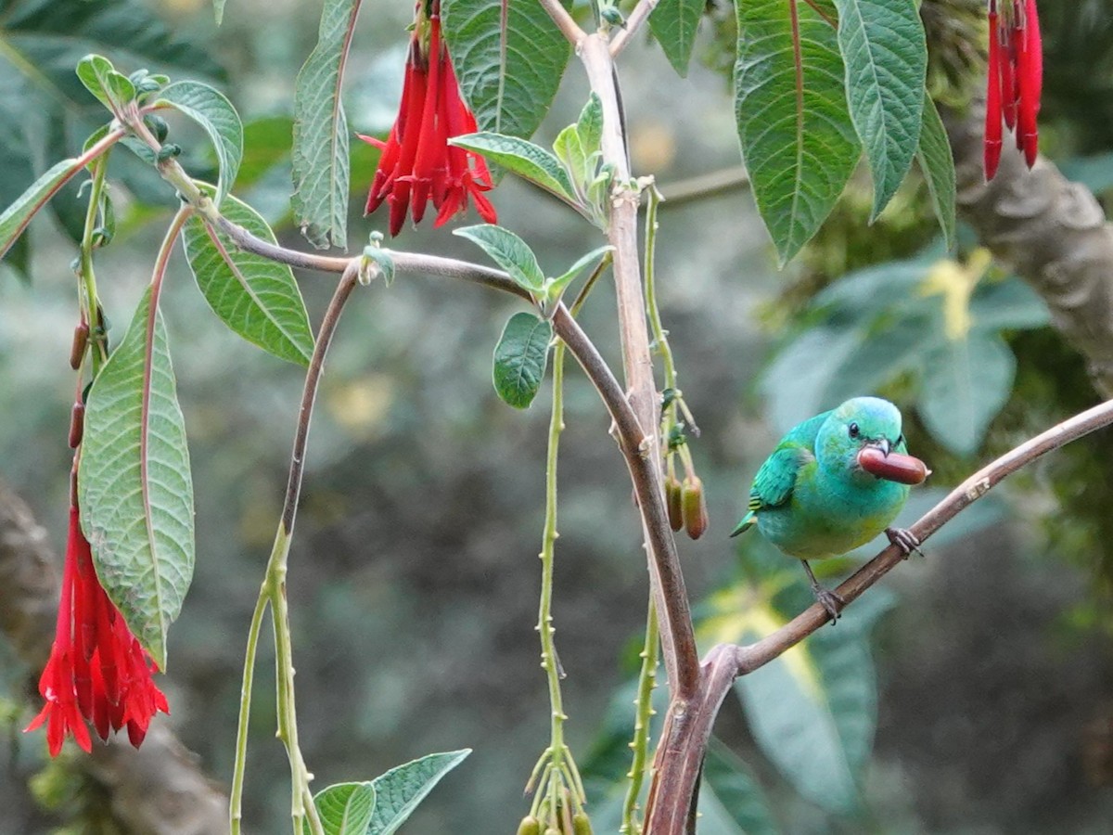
Tell me the distance from the camera to the green stem at (547, 567). [inches] Reply in plain English.
Answer: From the lens, the green stem at (547, 567) is about 24.8in away.
Looking from the camera, how much further away is the green bird at (835, 486) than the green leaf at (140, 481) in inches? Reply in plain English.
Answer: Along the depth axis, the green bird at (835, 486) lies beyond the green leaf at (140, 481) by 5.7in.
Which is the more faraway one, the slender flower tube at (93, 661) or the spot at (38, 5)? Reply in plain English.
Answer: Of the two, the slender flower tube at (93, 661) and the spot at (38, 5), the farther is the spot at (38, 5).
Looking at this photo, what's the depth of the thick woody stem at (642, 378) in inches? Reply in plain English.
Answer: From the viewpoint of this photo, the thick woody stem at (642, 378) is 23.1in away.
Please report the distance between the lens and the spot at (152, 485). [inches] Reply in plain English.
Answer: Seen from the camera, the spot at (152, 485) lies at a depth of 23.6in.
what depth is the spot at (505, 42) at
[inches] Reply in plain English.
Answer: From the look of it, the spot at (505, 42) is 26.9in from the camera.
At what distance from the camera does the spot at (5, 536) appear in inches? Reply in plain English.
Answer: Looking through the camera, the spot at (5, 536) is about 36.7in away.
